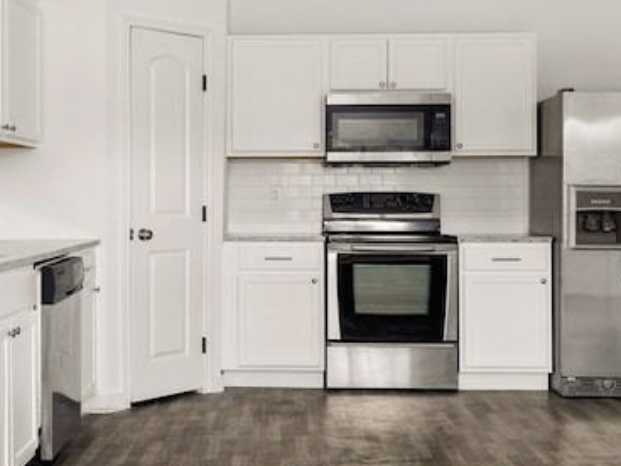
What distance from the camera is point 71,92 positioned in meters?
4.41

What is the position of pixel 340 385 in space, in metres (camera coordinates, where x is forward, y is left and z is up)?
(5.00, -0.17, -0.89)

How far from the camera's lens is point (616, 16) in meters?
5.67

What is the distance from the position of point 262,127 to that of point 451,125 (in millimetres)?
1141

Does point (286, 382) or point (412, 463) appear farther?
point (286, 382)

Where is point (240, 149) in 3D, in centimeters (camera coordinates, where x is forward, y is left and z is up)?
(517, 43, 51)

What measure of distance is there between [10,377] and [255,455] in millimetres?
1206

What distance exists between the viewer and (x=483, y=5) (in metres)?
5.61

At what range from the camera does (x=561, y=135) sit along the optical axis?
490 cm

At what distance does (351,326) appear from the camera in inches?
196

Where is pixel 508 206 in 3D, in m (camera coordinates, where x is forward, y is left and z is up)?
(5.60, -1.28, 0.17)

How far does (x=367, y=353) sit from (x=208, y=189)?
1327 mm

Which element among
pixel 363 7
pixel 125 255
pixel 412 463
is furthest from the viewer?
pixel 363 7

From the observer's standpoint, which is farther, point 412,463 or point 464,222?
point 464,222

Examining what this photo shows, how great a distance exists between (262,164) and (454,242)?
4.46 ft

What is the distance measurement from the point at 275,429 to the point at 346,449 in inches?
17.8

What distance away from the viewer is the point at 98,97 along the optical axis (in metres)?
4.40

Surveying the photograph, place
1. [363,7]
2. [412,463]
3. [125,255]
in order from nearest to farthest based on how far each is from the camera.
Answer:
[412,463], [125,255], [363,7]

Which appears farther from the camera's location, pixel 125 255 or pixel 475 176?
pixel 475 176

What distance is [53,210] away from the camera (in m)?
4.44

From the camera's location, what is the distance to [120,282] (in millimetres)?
4491

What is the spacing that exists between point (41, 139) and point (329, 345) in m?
2.01

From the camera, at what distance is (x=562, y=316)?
4944 millimetres
